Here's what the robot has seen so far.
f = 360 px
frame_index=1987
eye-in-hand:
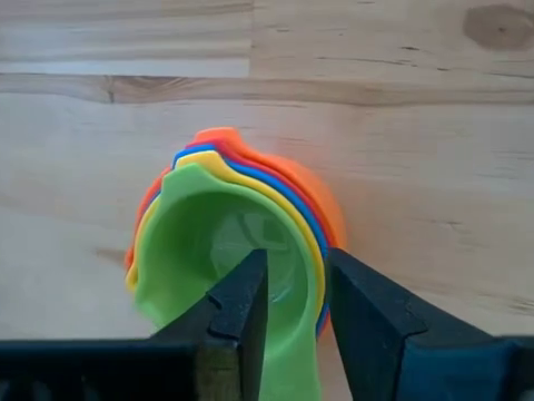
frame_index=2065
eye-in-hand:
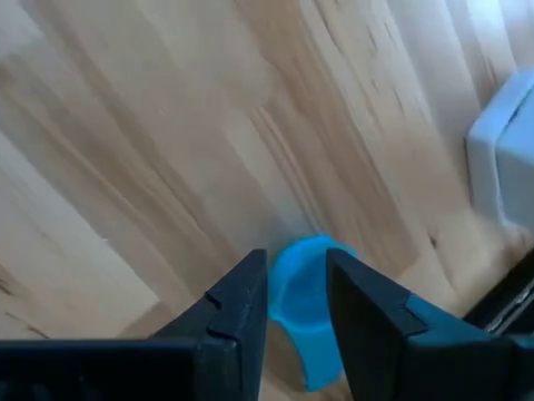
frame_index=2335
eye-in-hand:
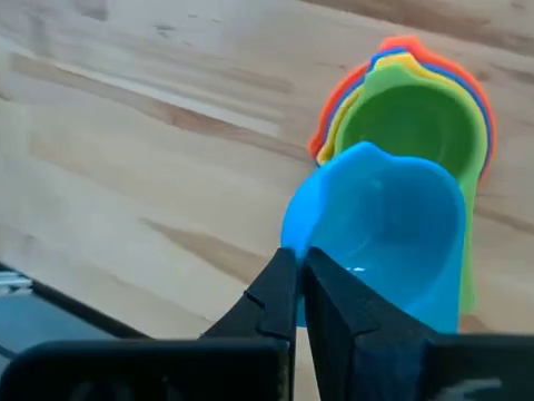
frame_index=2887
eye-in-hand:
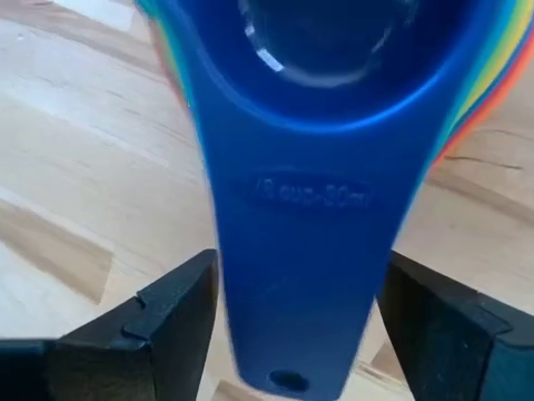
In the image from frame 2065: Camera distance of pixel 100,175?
Approximately 0.191 m.
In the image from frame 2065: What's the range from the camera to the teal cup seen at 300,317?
I'd estimate 0.227 m.
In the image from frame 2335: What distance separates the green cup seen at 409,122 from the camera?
0.179 m or so.
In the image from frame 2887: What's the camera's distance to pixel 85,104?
0.155 m or so.
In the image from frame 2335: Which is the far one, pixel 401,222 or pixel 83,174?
Pixel 83,174.
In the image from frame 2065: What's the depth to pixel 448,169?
Roughly 0.284 m.
